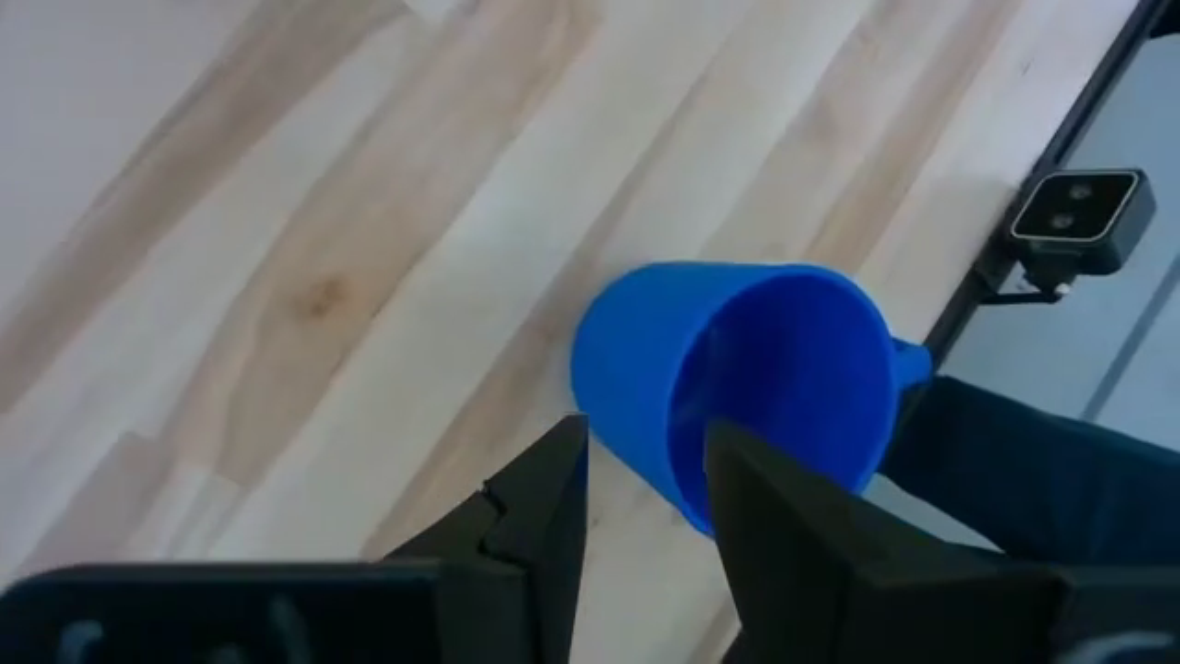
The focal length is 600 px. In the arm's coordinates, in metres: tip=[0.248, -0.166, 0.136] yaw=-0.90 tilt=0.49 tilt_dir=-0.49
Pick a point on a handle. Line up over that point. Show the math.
Handle: at (911, 356)
Spot straight below the gripper: (466, 338)
Offset right in the image ≈ 0.143 m
Offset up in the image ≈ -0.005 m
Image right, in the arm's axes = (cos(yaw), sin(yaw)) = (cos(-0.90), sin(-0.90)) = (0.622, -0.783)
Image up, in the arm's axes = (-sin(yaw), cos(yaw)) = (0.783, 0.622)
Move = offset right · image right + offset up · image up = 0.143 · (0.622, -0.783) + (-0.005) · (0.783, 0.622) = (0.085, -0.115) m
Target = tip + move = (0.248, -0.166) + (0.085, -0.115) = (0.333, -0.281) m
Length of the move = √(0.085² + (-0.115)²) = 0.143 m
Lined up already (within 0.02 m)? 0.143 ≥ 0.02, so no
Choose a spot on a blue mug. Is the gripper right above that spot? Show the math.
Blue mug: at (751, 343)
Spot straight below the gripper: (466, 338)
Offset right in the image ≈ 0.109 m
Offset up in the image ≈ -0.005 m
Image right, in the arm's axes = (cos(yaw), sin(yaw)) = (cos(-0.90), sin(-0.90)) = (0.622, -0.783)
Image up, in the arm's axes = (-sin(yaw), cos(yaw)) = (0.783, 0.622)
Move = offset right · image right + offset up · image up = 0.109 · (0.622, -0.783) + (-0.005) · (0.783, 0.622) = (0.064, -0.088) m
Target = tip + move = (0.248, -0.166) + (0.064, -0.088) = (0.312, -0.254) m
Length of the move = √(0.064² + (-0.088)²) = 0.109 m
Lined up (within 0.02 m)? 0.109 ≥ 0.02, so no
